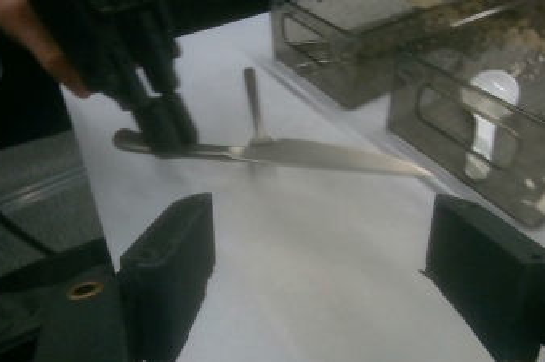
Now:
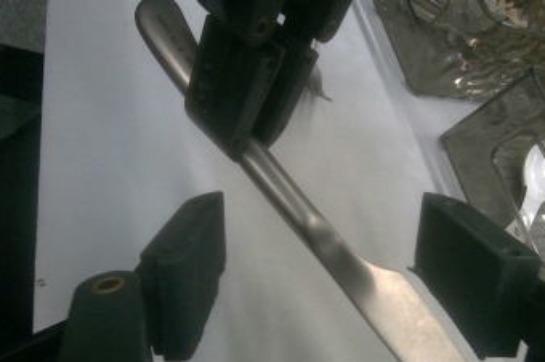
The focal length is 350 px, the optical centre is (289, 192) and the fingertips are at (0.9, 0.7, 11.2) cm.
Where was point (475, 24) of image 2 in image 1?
[344, 43]
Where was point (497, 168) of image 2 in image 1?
[429, 123]
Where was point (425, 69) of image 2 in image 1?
[346, 88]
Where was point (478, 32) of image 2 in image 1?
[353, 47]
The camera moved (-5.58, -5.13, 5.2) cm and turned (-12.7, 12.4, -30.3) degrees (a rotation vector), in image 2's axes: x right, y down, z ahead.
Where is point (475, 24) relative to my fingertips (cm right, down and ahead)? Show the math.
Match in image 1: (344, 43)
Lens distortion: small
With the camera's turn undone = (344, 43) rotated by (12.7, -12.4, 30.3) degrees = (367, -14)
Disparity in x = 367 − 475 = -108 px
Pixels from centre = 367 − 289 = 78 px
Depth = (focal length × move right − pixels from centre × move ahead) ÷ disparity = (350 × (-5.58) − 78 × 5.2) ÷ (-108) = (-1953 − 405.6) ÷ (-108) = -2358.6 ÷ (-108) = 21.8 cm
Right of the camera ≈ 11.7 cm
Down from the camera ≈ -10.6 cm
From the fingertips = (right, down, depth) − fingertips = (11.7, -10.6, 21.8) − (0.9, 0.7, 11.2) = (10.8, -11.3, 10.6) cm
Between the fingers? no
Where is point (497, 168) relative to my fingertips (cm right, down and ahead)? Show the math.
Match in image 1: (429, 123)
Lens distortion: small
With the camera's turn undone = (429, 123) rotated by (12.7, -12.4, 30.3) degrees = (389, 110)
Disparity in x = 389 − 497 = -108 px
Pixels from centre = 389 − 289 = 100 px
Depth = (focal length × move right − pixels from centre × move ahead) ÷ disparity = (350 × (-5.58) − 100 × 5.2) ÷ (-108) = (-1953 − 520) ÷ (-108) = -2473 ÷ (-108) = 22.9 cm
Right of the camera ≈ 13.8 cm
Down from the camera ≈ -1.6 cm
From the fingertips = (right, down, depth) − fingertips = (13.8, -1.6, 22.9) − (0.9, 0.7, 11.2) = (12.9, -2.3, 11.7) cm
Between the fingers? no
